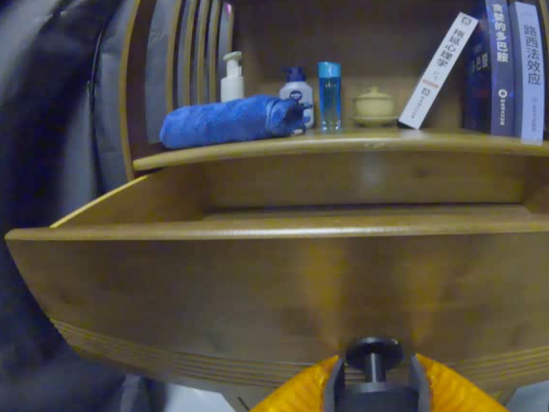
* **larger camera distance point [151, 177] or point [371, 348]:** point [151, 177]
* **point [340, 125] camera depth (mm):** 549
* **farther from lens, point [540, 36] or point [511, 276]:** point [540, 36]
* **point [240, 194] camera depth (mm):** 457
* **depth of point [482, 34] (mm):** 335
